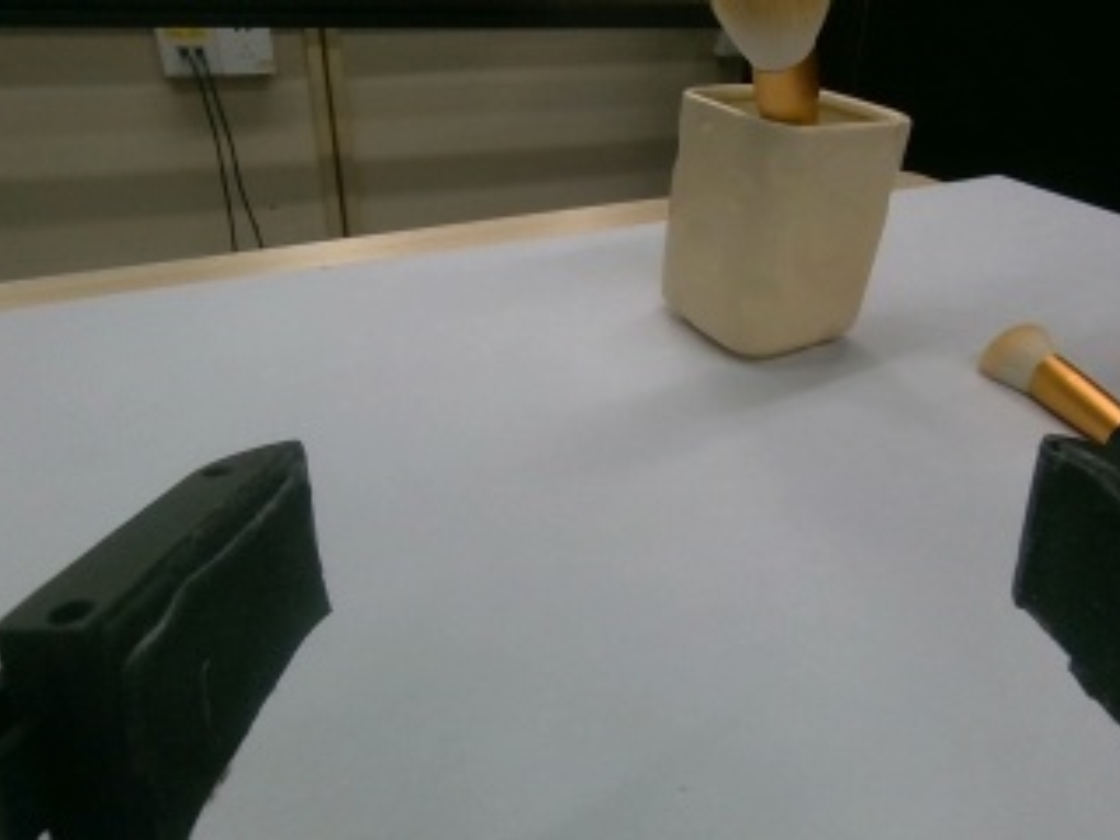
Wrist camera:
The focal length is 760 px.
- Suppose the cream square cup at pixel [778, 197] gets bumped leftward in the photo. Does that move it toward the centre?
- Yes.
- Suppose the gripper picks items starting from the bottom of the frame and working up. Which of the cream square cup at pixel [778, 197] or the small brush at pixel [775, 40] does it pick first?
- The cream square cup.
